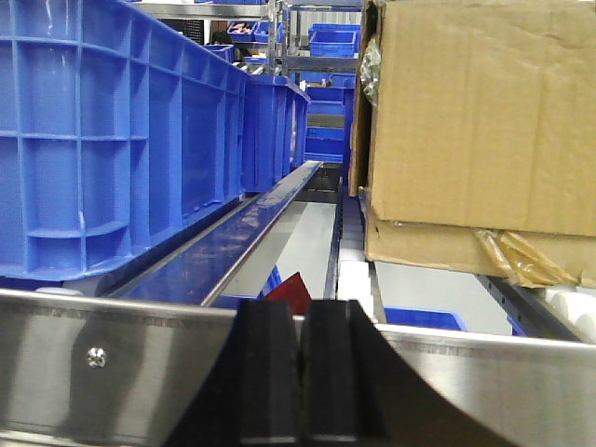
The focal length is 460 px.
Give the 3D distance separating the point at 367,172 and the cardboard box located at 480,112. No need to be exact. 10 centimetres.
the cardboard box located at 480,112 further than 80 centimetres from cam No.
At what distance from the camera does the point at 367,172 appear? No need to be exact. 39 centimetres.
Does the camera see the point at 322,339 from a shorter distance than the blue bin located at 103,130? Yes.
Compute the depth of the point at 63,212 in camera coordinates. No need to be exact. 27 centimetres.
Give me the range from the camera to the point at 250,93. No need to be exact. 64 centimetres.
